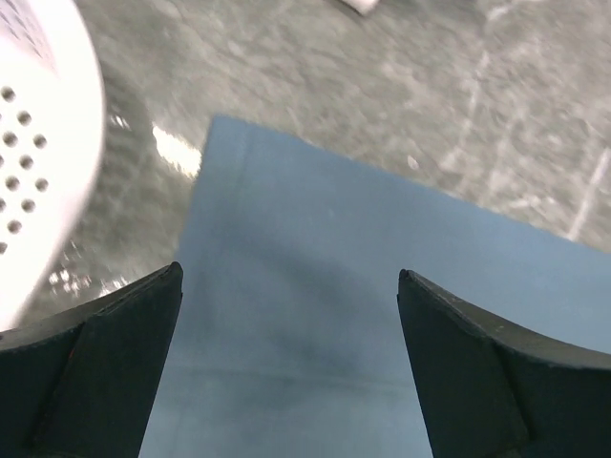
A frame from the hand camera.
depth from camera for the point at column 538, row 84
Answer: 26.2 cm
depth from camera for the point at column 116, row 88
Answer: 19.0 cm
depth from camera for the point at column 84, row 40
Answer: 12.5 cm
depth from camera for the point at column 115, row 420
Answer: 9.9 cm
